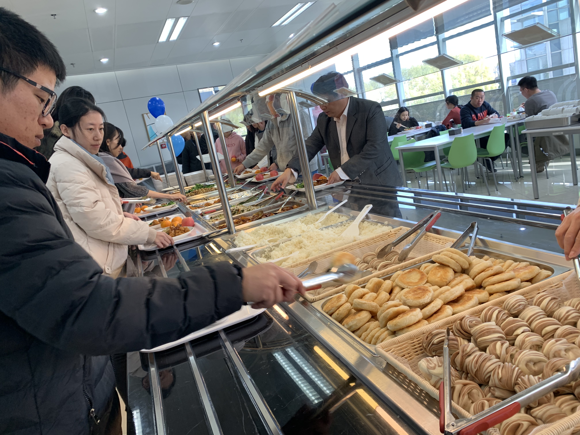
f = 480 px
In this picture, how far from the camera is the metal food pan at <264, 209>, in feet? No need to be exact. 8 feet
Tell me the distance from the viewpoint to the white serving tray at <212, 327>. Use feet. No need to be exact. 4 feet
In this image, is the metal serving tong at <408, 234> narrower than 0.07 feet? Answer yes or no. No
